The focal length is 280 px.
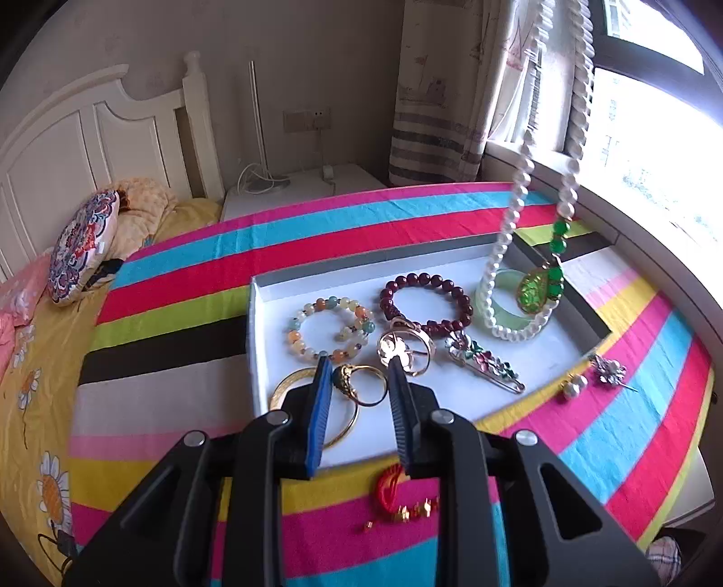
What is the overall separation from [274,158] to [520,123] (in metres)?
0.838

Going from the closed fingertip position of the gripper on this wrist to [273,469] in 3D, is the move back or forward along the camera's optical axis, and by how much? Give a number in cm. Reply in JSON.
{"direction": "back", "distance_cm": 7.0}

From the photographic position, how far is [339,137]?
942mm

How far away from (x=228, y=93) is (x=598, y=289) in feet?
3.624

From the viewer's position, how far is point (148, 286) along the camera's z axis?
279 millimetres

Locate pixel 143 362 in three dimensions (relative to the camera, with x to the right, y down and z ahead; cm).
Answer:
(-20.6, 6.2, 20.0)

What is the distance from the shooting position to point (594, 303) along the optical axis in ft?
0.812

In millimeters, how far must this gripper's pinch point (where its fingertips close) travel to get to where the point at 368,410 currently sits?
62

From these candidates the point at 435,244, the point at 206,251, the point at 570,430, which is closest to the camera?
the point at 570,430

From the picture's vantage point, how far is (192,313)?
0.247 m

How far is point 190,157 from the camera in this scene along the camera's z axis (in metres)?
0.760

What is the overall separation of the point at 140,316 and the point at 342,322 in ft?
0.770

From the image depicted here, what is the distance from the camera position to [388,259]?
10.46 inches

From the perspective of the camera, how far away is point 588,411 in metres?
0.158

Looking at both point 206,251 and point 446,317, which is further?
point 206,251

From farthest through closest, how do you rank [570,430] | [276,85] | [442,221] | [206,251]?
[276,85], [442,221], [206,251], [570,430]

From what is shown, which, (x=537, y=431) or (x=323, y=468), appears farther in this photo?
(x=537, y=431)

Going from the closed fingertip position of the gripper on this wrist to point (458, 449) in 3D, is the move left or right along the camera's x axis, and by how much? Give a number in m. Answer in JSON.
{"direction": "right", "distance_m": 0.026}

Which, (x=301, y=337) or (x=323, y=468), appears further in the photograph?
(x=301, y=337)

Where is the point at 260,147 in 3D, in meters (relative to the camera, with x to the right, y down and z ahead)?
(-0.347, -0.520, 0.827)

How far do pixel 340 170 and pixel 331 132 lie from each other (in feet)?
0.526

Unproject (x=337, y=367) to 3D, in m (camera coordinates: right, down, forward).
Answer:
(-0.017, 0.050, 0.195)

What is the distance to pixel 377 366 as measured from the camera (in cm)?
20.1

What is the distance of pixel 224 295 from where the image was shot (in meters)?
0.265

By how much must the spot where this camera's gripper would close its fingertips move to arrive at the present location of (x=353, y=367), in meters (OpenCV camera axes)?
(-0.005, 0.016, 0.066)

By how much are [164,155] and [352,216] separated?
2.782 feet

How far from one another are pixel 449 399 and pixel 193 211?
89.6 centimetres
